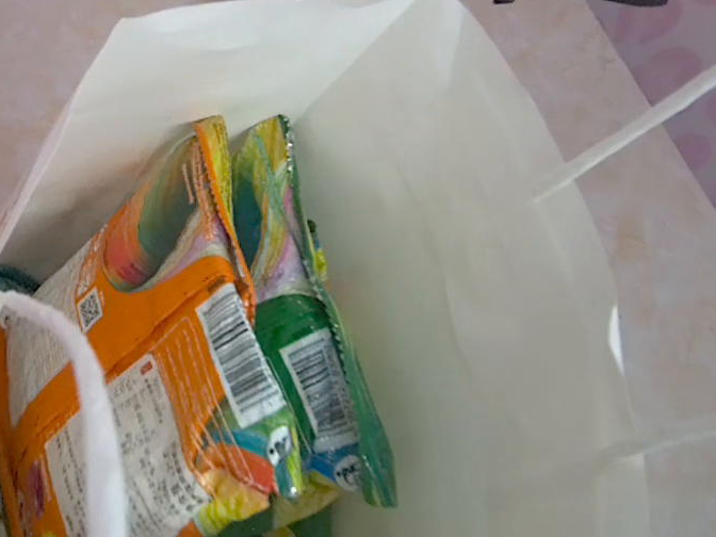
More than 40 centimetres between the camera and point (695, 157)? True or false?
True
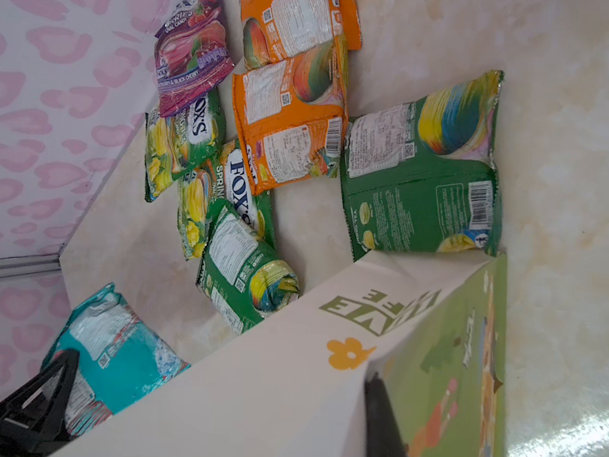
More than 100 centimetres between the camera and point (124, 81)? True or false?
False
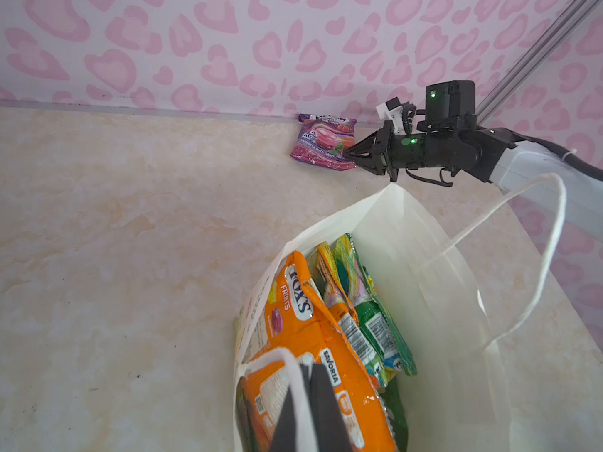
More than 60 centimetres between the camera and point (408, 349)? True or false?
False
